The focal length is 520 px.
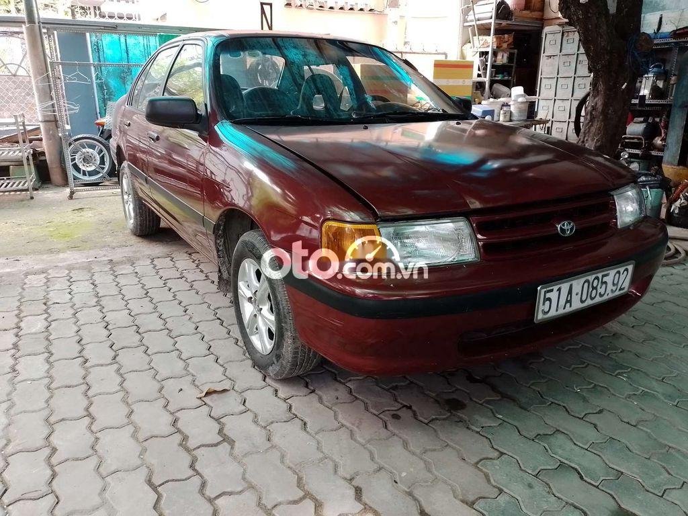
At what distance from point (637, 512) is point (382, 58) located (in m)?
2.87

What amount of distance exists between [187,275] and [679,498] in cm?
323

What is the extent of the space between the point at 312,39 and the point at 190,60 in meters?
0.76

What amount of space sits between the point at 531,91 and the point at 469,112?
33.7 feet

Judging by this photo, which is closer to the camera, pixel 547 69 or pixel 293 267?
pixel 293 267

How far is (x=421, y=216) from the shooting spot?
6.14 ft

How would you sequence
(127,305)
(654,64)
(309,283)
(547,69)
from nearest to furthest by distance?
(309,283)
(127,305)
(654,64)
(547,69)

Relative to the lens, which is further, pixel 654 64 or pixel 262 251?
pixel 654 64

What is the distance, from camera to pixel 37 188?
700 centimetres

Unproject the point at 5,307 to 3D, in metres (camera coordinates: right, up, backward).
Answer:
(-2.17, -0.32, -3.36)

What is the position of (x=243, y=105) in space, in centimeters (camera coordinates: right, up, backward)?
(-52, 79, -273)

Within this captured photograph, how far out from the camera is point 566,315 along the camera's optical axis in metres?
2.13

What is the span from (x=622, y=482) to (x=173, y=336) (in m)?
2.28

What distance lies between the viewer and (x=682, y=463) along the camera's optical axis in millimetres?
1983

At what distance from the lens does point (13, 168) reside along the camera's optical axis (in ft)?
23.9

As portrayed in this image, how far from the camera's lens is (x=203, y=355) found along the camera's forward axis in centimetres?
279

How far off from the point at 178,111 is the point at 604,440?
96.2 inches

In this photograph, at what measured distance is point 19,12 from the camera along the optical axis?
529 inches

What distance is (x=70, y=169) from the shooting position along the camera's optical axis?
6457 mm

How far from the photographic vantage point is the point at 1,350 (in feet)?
9.23

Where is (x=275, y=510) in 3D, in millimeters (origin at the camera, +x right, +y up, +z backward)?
(-232, -850, -1768)

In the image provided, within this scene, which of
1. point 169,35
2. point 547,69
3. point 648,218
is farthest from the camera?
point 547,69

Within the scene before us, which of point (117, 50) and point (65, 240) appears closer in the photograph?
point (65, 240)
